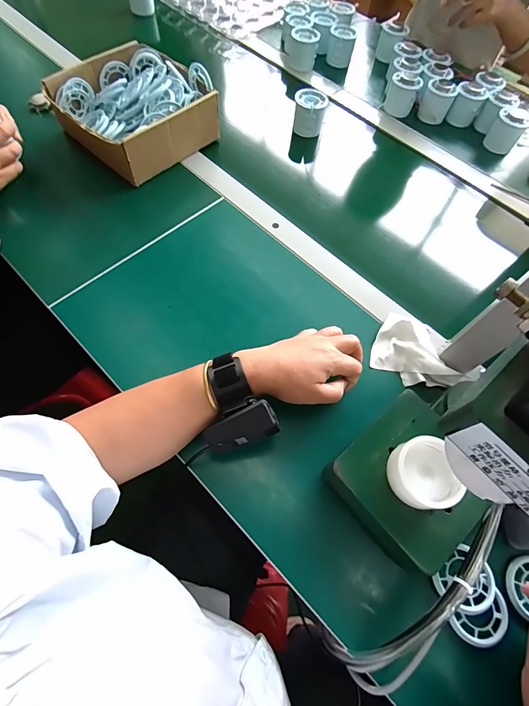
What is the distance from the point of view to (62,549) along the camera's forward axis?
24.0cm

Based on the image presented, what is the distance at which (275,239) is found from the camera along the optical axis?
0.508m

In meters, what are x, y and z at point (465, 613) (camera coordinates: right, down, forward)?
(0.187, 0.242, 0.325)

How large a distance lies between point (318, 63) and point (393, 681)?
1034 mm

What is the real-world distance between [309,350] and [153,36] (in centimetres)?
97.7

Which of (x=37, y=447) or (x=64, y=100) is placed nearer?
(x=37, y=447)

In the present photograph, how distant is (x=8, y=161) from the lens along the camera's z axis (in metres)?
0.480

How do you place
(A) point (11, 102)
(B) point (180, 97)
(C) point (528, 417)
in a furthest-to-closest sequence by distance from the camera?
(A) point (11, 102) > (B) point (180, 97) > (C) point (528, 417)

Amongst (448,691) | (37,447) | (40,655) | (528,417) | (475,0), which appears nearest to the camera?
(528,417)

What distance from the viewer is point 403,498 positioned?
32.1 cm

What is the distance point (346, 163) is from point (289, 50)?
0.955 metres

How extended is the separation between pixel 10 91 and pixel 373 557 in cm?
130.8

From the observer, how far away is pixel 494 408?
15.9 cm

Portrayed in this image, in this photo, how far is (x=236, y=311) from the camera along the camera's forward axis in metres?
0.467

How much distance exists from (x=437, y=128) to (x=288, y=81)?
349 millimetres

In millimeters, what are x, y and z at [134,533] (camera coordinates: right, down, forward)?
(-193, 267, 518)

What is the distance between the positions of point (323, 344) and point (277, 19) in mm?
875

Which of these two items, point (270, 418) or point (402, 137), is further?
point (402, 137)

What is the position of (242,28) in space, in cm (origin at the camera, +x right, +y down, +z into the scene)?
(-5.1, -73.8, 79.8)

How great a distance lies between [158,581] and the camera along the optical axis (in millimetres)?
304

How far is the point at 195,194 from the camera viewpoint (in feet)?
1.824

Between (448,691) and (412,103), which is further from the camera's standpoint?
(412,103)

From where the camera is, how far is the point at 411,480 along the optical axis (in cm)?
32.5
